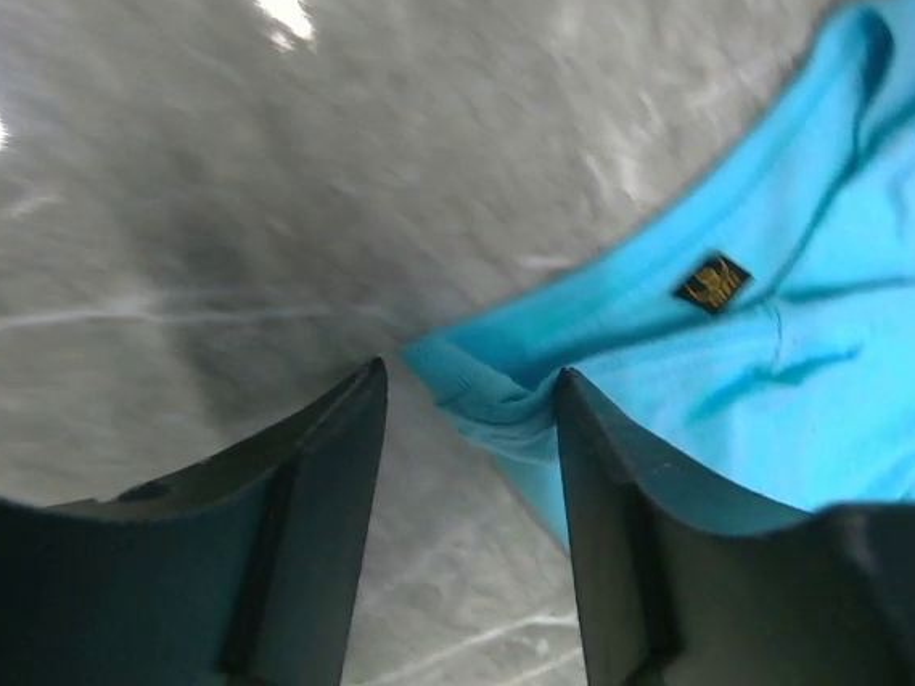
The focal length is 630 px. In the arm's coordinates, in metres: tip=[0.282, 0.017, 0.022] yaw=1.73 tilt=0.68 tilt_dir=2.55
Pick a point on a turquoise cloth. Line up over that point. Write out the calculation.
Turquoise cloth: pixel (848, 379)
Where the gripper would land: (451, 360)
Gap right in the image: about 0.151 m
Gap up in the image: about -0.039 m
Image right, in the arm's axes = (cos(yaw), sin(yaw)) = (cos(1.73), sin(1.73)) = (-0.159, 0.987)
Image up, in the arm's axes = (-sin(yaw), cos(yaw)) = (-0.987, -0.159)
Move = gap right * image right + gap up * image up = 0.151 * (-0.159, 0.987) + (-0.039) * (-0.987, -0.159) = (0.014, 0.155) m
Target = tip + move = (0.282, 0.017) + (0.014, 0.155) = (0.296, 0.172) m
Distance to move = sqrt(0.014^2 + 0.155^2) = 0.156 m
Lined up before the move (within 0.02 m)? 0.156 >= 0.02, so no
